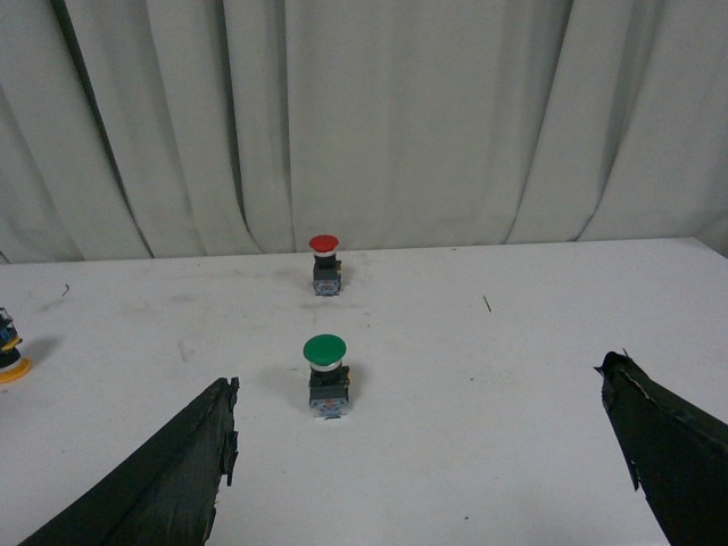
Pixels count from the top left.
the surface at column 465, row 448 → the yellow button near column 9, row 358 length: 48 centimetres
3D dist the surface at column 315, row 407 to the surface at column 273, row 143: 36 centimetres
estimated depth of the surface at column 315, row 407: 42 centimetres
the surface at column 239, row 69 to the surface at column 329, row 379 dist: 39 centimetres
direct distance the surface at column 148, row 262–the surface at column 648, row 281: 74 centimetres
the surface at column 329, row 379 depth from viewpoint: 41 centimetres
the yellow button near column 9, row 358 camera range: 48 centimetres
